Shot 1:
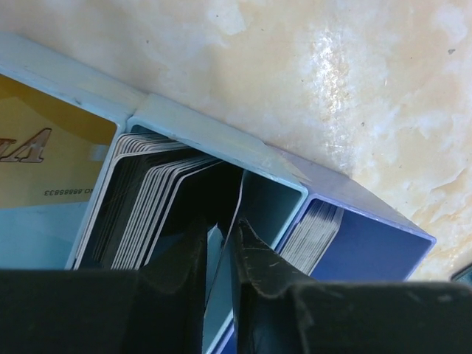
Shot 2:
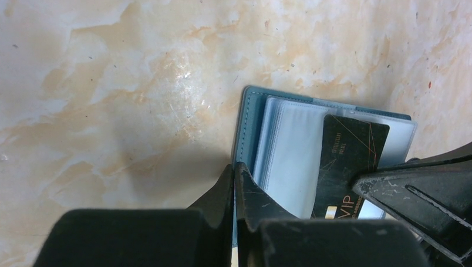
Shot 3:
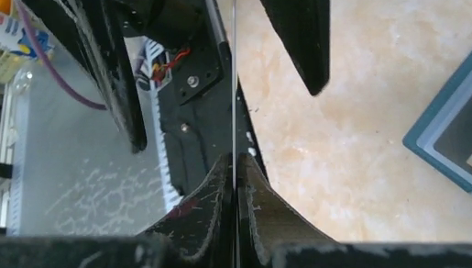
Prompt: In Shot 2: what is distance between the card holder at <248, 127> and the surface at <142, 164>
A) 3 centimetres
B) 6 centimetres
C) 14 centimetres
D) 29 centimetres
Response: B)

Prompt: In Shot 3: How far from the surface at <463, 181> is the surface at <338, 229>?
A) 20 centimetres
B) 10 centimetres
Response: B)

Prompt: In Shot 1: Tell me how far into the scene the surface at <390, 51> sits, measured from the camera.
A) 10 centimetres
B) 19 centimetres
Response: B)

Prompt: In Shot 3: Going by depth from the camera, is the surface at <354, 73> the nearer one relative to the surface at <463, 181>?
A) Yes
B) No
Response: B)

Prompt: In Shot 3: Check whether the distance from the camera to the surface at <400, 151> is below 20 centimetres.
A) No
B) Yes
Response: A)

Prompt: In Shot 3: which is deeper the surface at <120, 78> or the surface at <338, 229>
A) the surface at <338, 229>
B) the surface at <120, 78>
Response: A)

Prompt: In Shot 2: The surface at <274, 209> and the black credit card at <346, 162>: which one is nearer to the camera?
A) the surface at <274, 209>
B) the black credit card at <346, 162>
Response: A)

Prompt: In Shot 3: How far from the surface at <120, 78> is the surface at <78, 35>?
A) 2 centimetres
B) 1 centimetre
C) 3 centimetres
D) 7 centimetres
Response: C)

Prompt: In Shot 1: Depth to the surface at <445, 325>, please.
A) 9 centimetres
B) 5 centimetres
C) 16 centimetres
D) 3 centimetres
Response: D)

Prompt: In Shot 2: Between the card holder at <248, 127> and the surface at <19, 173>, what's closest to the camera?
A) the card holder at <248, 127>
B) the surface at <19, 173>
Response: B)

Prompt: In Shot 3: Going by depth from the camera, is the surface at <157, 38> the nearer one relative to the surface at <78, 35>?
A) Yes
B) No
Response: B)

